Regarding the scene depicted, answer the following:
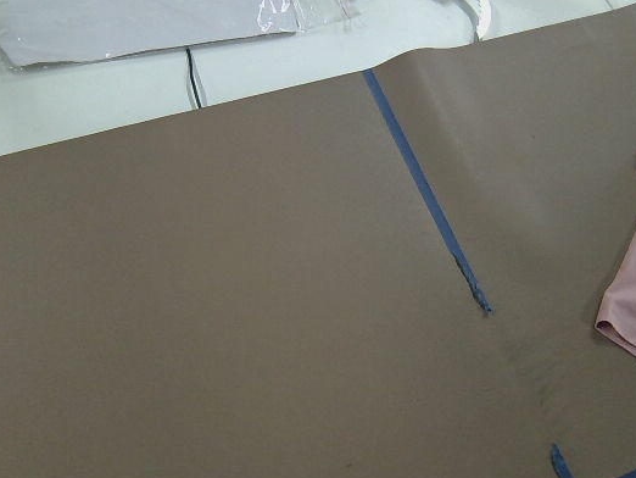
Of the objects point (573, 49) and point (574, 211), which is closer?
point (574, 211)

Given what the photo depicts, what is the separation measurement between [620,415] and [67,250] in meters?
0.440

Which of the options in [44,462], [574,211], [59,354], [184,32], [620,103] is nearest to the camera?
[44,462]

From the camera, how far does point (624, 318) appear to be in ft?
1.472

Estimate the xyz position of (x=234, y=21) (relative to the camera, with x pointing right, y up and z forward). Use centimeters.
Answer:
(-10.0, 26.1, 68.7)

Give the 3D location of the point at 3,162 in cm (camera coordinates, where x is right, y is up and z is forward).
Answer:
(-25.9, 6.3, 46.8)

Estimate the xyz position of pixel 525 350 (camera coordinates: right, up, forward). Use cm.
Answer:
(16.1, -8.6, 43.6)

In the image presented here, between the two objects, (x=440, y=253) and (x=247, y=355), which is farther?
(x=440, y=253)

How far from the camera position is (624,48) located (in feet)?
1.901

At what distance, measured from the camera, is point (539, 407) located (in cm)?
41.8

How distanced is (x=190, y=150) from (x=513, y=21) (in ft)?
1.566

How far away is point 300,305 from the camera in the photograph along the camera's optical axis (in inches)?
17.22

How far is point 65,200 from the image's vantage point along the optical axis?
45.9 cm

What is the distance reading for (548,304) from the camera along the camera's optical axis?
454mm

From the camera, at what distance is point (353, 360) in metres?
0.423

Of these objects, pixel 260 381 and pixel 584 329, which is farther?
pixel 584 329

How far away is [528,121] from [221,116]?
0.282 m

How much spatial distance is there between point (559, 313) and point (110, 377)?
348mm

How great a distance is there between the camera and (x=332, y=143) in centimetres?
50.2

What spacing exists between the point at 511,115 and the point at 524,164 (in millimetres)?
53

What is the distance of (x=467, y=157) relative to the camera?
0.507 meters

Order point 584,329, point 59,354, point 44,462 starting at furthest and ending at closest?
point 584,329
point 59,354
point 44,462

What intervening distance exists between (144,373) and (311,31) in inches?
18.33
